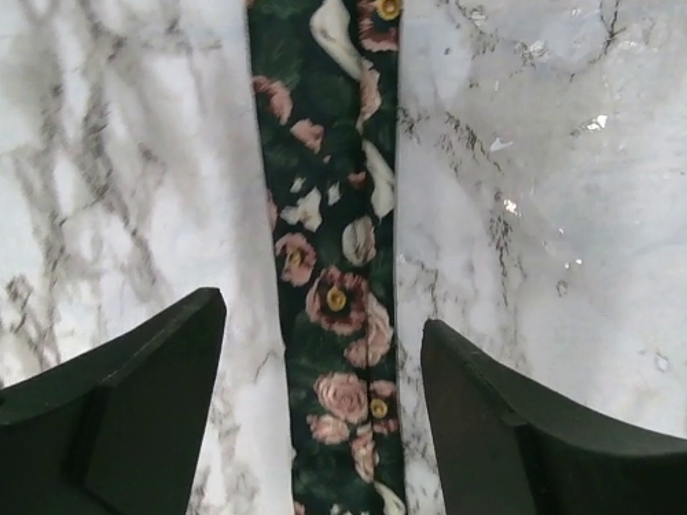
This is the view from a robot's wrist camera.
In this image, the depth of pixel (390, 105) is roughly 15.8 centimeters.
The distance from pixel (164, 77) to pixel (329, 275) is 8.1 centimeters.
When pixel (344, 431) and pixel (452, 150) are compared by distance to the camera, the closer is pixel (452, 150).
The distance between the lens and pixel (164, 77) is 16.8 centimeters.
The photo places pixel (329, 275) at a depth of 17.4 centimeters.
